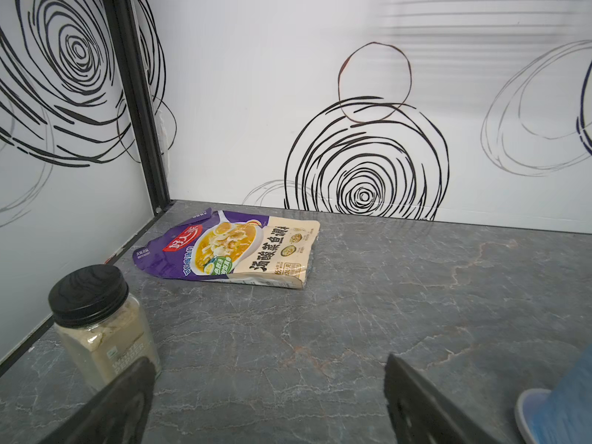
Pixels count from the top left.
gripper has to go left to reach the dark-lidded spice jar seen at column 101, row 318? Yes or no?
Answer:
yes
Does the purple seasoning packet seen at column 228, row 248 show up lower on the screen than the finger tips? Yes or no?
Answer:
no
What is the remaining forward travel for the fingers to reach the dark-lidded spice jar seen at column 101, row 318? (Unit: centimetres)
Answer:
5.4 centimetres
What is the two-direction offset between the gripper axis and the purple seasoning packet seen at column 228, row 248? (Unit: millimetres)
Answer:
left by 58 millimetres, down by 95 millimetres
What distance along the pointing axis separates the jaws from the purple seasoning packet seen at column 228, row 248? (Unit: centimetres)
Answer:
23.1 centimetres
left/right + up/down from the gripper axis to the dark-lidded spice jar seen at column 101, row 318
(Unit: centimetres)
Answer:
left by 10.7 centimetres, down by 3.4 centimetres
